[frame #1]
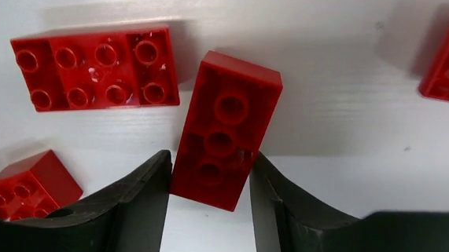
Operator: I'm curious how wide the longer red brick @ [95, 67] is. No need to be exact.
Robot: approx. 3 centimeters
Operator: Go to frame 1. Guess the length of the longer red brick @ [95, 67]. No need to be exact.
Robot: approx. 6 centimeters
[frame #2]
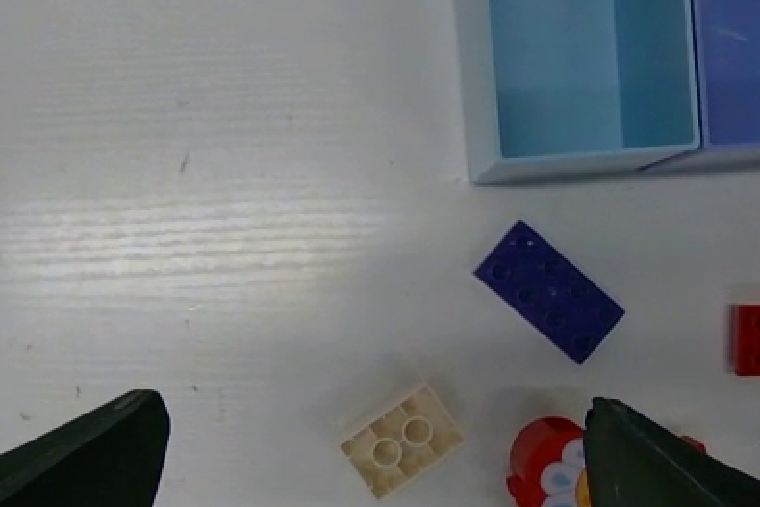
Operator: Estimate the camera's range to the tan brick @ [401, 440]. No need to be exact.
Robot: approx. 32 centimeters
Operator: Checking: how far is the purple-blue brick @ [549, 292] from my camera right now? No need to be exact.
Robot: approx. 33 centimeters
